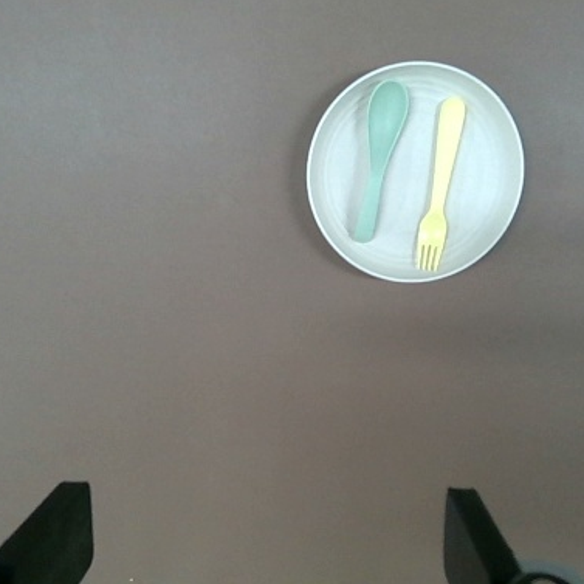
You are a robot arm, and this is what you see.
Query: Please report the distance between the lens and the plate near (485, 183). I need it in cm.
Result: I'd estimate 57.1 centimetres.
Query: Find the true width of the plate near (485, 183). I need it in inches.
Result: About 7.9 inches across.
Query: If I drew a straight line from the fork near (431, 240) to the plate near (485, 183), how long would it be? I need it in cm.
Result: Around 7.5 centimetres.
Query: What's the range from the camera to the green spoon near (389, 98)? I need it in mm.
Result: I'd estimate 541 millimetres.
